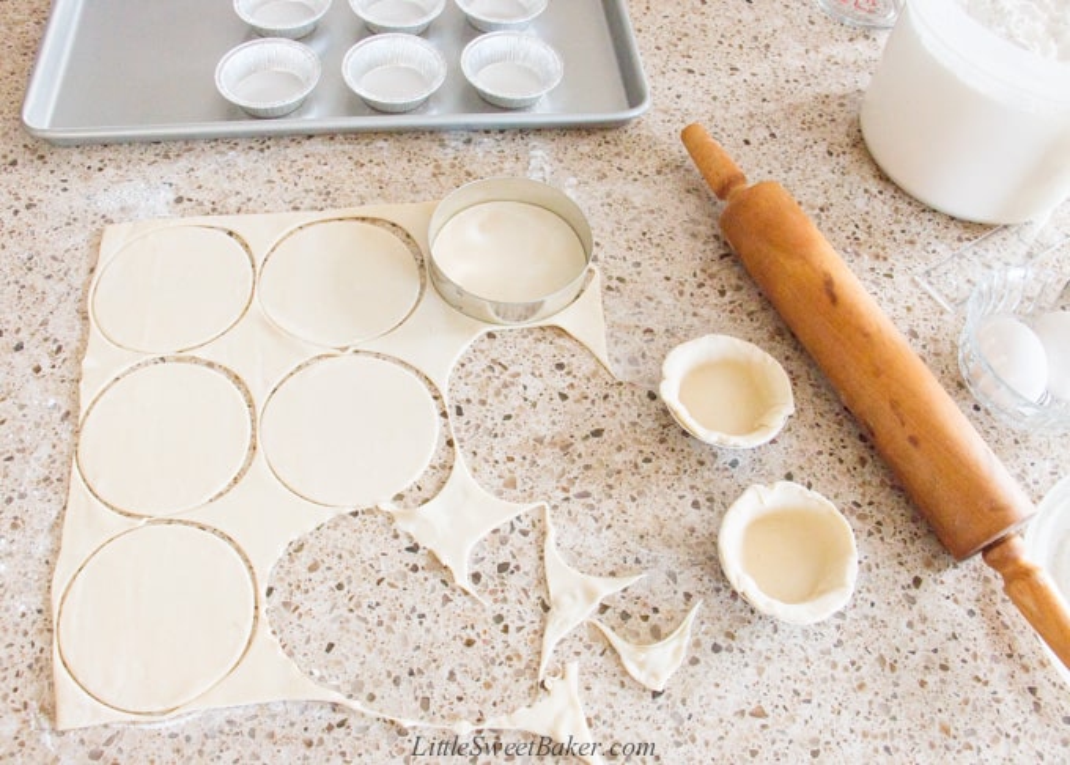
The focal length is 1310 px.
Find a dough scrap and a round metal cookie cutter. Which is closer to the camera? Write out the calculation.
Dough scrap: pixel (571, 595), depth ≈ 67.0 cm
Round metal cookie cutter: pixel (510, 251), depth ≈ 78.1 cm
Comparison: 67.0 < 78.1
Answer: dough scrap
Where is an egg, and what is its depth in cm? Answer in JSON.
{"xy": [1014, 354], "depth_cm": 71.7}
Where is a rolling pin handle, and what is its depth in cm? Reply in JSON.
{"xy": [713, 161], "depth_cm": 80.4}
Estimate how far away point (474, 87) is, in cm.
86.1
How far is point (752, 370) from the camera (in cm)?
73.2
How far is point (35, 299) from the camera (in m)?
0.755
